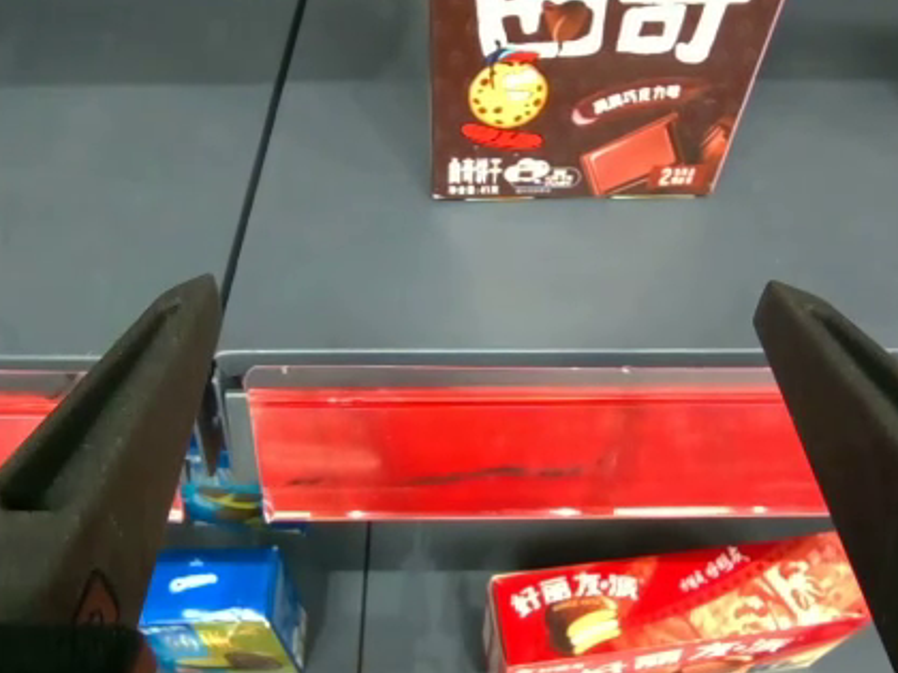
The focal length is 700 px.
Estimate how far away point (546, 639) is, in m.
0.43
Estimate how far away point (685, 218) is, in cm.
21.4
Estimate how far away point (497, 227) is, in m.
0.21
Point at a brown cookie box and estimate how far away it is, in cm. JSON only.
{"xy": [612, 63], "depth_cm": 18.5}
